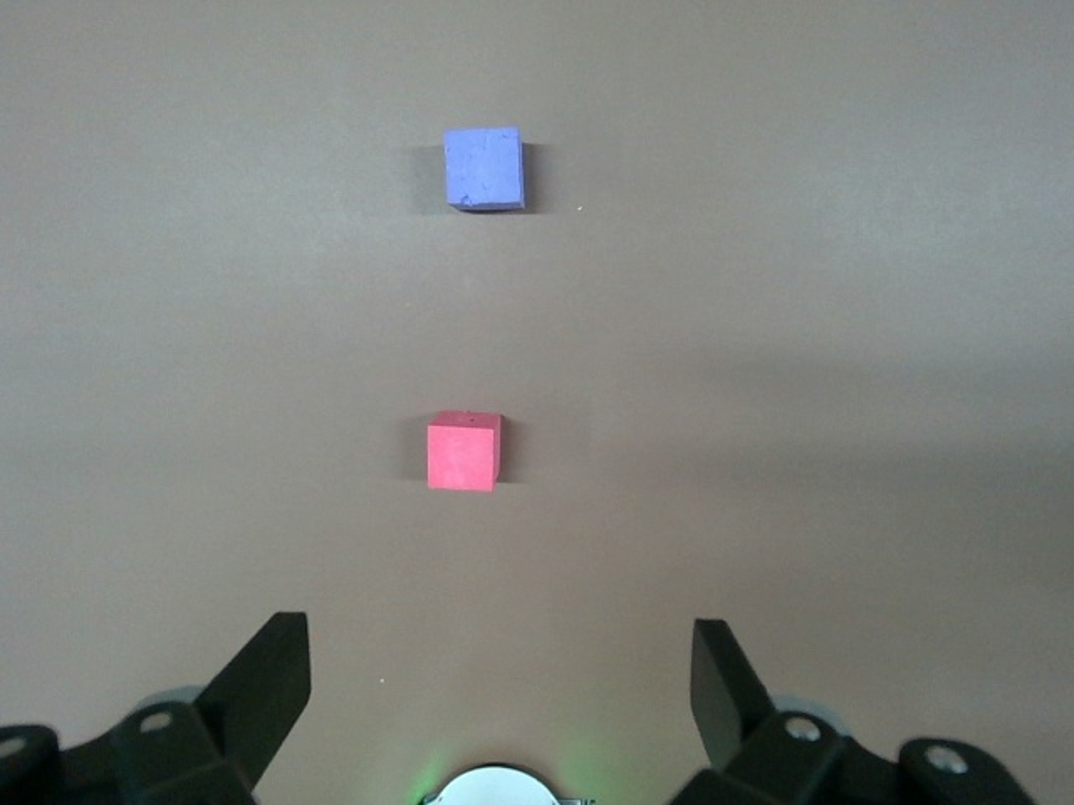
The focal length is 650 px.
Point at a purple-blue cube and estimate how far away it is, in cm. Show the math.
Location: (482, 170)
Endpoints: (484, 128), (484, 210)
Apparent size = 210 − 128 = 82 px
True size ≈ 6.5 cm
Distance = focal length × true size / apparent size = 650 × 6.5 / 82 = 51.5 cm
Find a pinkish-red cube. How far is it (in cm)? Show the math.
Location: (462, 451)
Endpoints: (462, 491), (465, 410)
Apparent size = √((465 − 462)² + (491 − 410)²) = 81 px
True size ≈ 7.6 cm
Distance = focal length × true size / apparent size = 650 × 7.6 / 81 = 61.0 cm
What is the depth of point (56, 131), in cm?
59.3
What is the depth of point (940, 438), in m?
0.627
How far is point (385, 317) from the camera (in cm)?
62.0
